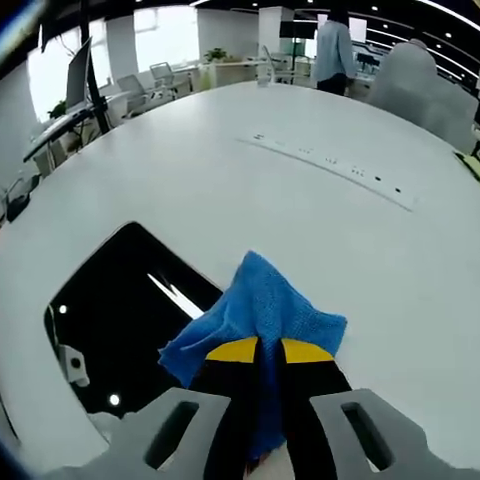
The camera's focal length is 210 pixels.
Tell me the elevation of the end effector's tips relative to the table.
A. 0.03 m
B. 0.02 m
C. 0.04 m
B. 0.02 m
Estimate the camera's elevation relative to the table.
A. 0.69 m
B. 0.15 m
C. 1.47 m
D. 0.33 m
B. 0.15 m
